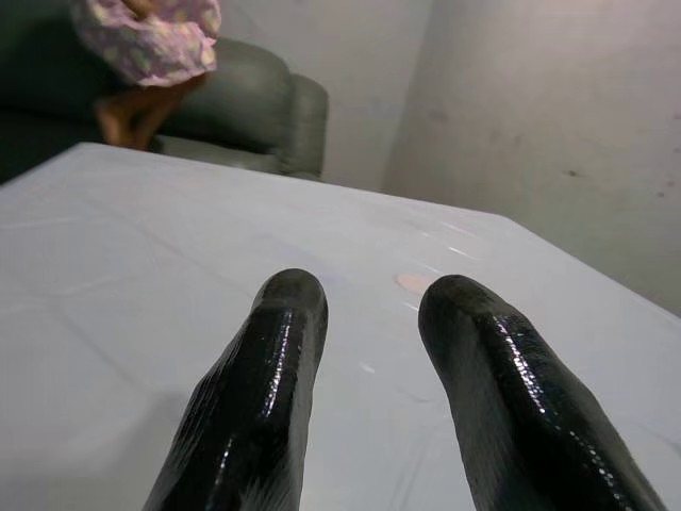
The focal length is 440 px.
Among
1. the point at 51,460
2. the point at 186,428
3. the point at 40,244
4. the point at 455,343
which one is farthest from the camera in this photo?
the point at 40,244

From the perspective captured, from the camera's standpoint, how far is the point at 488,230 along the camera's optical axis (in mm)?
747

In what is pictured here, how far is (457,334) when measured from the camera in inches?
3.32

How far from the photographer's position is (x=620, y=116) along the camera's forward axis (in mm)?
894

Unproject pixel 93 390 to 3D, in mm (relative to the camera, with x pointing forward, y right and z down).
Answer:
(205, -120, 65)

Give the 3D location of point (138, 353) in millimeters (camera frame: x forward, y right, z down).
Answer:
(236, -113, 54)

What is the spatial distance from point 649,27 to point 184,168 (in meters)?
0.934

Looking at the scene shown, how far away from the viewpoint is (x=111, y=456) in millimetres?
175

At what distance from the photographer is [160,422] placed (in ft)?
0.646

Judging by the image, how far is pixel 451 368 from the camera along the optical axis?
8.9 centimetres

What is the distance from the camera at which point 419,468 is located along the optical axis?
0.680ft

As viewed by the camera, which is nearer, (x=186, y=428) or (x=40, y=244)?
(x=186, y=428)

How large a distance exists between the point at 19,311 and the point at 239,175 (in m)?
0.484

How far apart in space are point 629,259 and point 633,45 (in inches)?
17.45

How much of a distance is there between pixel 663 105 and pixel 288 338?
3.345ft

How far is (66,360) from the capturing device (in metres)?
0.219

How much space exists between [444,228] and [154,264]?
47.1 cm

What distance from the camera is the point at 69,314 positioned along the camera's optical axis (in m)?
0.254

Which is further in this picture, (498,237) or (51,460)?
(498,237)

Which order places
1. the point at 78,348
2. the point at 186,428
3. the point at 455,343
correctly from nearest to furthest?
the point at 186,428
the point at 455,343
the point at 78,348

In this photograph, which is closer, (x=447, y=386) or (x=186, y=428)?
(x=186, y=428)

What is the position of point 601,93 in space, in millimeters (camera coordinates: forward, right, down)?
(938, 559, -351)

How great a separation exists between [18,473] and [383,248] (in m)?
0.401
